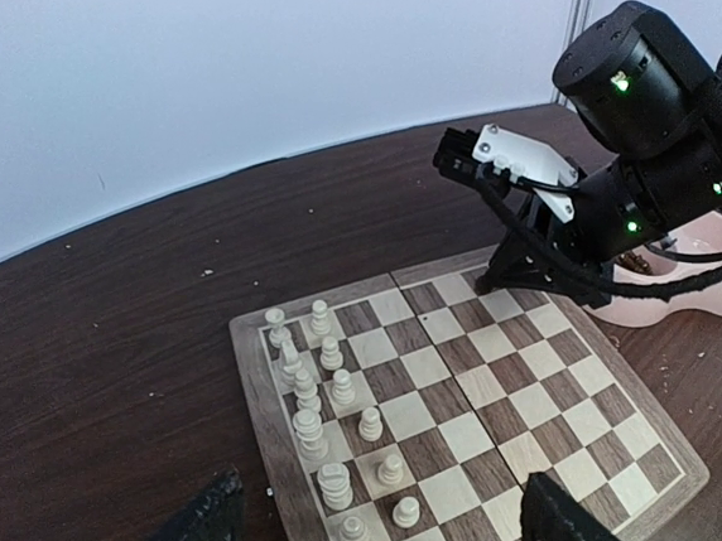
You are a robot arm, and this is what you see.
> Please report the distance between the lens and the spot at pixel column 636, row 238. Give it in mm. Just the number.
220
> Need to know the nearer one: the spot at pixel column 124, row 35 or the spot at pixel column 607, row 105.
spot at pixel column 607, row 105
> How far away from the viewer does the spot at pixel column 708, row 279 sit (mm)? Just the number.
191
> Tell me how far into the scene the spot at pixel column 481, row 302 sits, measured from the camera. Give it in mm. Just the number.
347
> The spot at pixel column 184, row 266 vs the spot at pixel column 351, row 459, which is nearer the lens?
spot at pixel column 351, row 459
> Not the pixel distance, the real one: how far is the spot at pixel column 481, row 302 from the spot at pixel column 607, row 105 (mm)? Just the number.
209
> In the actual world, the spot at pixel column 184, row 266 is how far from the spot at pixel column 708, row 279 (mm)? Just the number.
447
